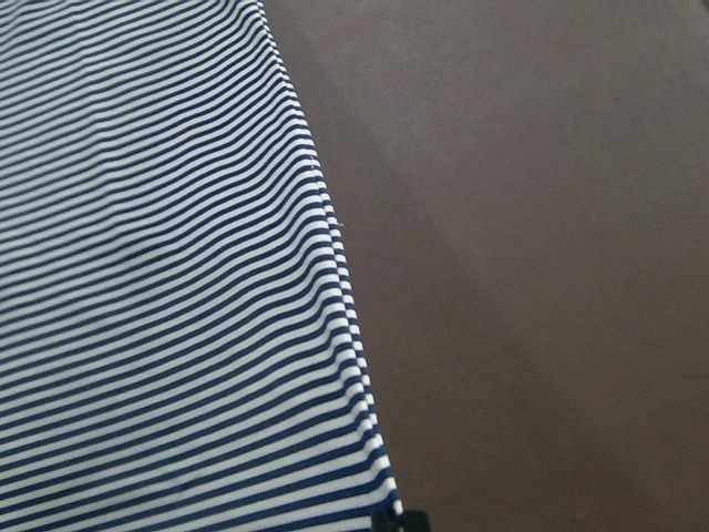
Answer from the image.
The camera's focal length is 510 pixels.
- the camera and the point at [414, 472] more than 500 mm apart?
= No
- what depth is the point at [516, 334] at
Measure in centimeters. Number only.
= 23.2
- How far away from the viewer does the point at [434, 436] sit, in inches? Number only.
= 8.9
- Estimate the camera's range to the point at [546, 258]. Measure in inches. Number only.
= 9.4
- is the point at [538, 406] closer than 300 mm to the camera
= Yes
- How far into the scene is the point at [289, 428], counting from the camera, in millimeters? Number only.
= 210
